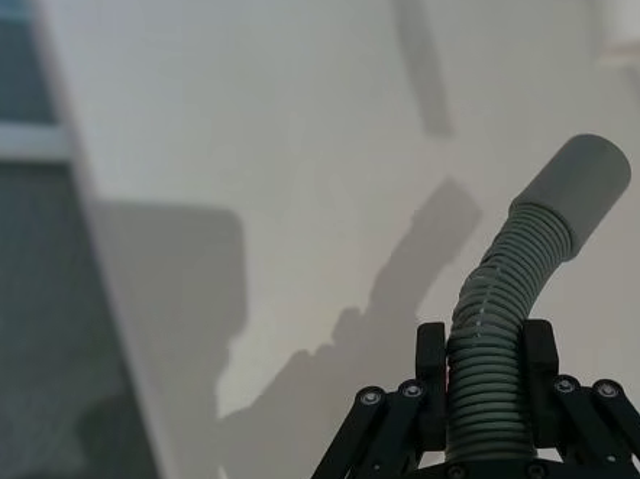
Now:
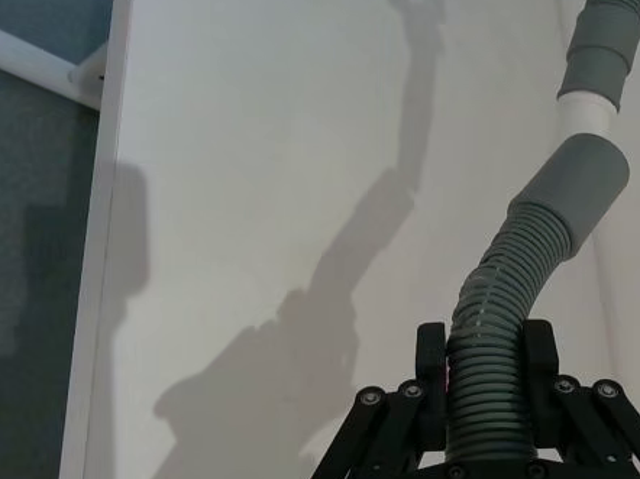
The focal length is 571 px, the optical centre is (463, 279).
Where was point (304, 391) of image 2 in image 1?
hidden
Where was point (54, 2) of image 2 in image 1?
[21, 82]
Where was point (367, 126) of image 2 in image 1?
[348, 90]
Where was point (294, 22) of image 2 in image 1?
[224, 6]
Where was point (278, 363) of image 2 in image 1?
[352, 384]
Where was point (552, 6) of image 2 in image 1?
out of view
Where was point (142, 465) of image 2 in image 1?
out of view
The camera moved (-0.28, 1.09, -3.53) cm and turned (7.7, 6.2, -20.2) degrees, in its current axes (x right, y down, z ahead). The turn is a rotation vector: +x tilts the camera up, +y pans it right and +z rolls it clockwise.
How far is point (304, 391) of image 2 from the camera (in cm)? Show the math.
Same point in image 1: hidden, so can't triangulate
Depth ≈ 24.3 cm
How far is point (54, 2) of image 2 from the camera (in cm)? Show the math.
Same point in image 1: (21, 82)
Lens distortion: small
With the camera's turn undone = (21, 82) rotated by (-7.7, -6.2, 20.2) degrees = (32, -3)
Disparity in x = 32 - 54 = -22 px
Pixels from centre = 32 - 463 = -431 px
Depth = (focal length * move right - pixels from centre * move ahead) / disparity = (571 * (-0.28) - (-431) * (-3.53)) / (-22) = (-159.88 - 1521.43) / (-22) = -1681.31 / (-22) = 76.4 cm
